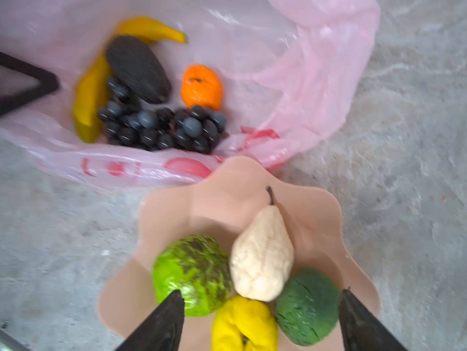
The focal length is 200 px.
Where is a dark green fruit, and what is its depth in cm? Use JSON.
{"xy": [136, 66], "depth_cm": 23.8}
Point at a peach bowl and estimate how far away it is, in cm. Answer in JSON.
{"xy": [214, 207], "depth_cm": 22.9}
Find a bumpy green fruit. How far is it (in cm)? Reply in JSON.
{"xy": [190, 268], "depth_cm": 17.5}
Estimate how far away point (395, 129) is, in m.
0.28
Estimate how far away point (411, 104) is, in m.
0.28
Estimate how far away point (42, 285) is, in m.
0.25
